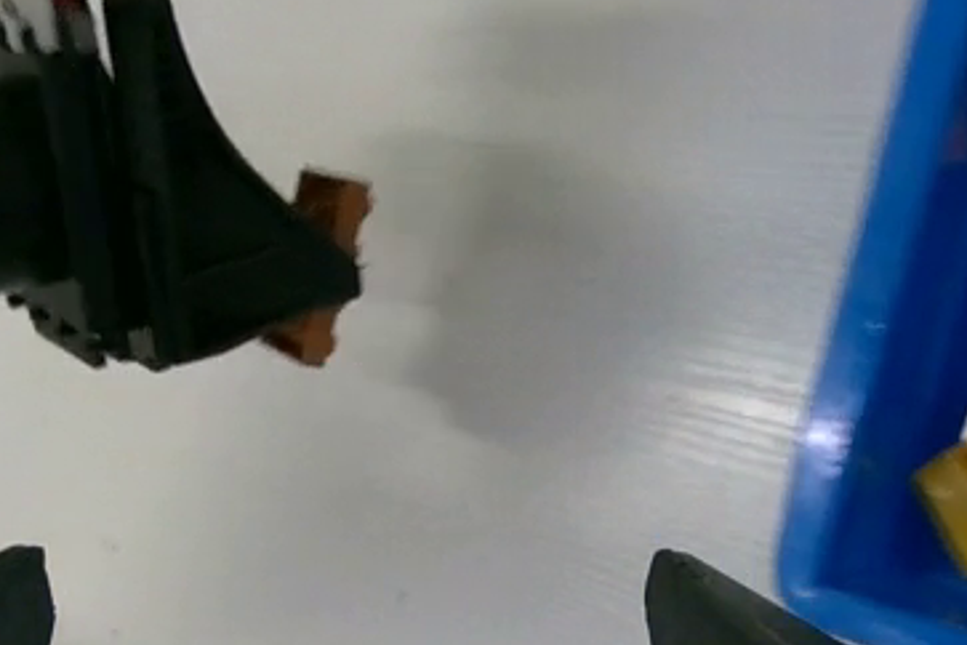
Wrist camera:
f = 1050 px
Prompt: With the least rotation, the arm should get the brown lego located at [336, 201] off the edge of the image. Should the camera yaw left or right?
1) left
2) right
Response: 2

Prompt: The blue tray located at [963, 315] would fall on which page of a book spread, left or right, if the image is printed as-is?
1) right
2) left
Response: 1

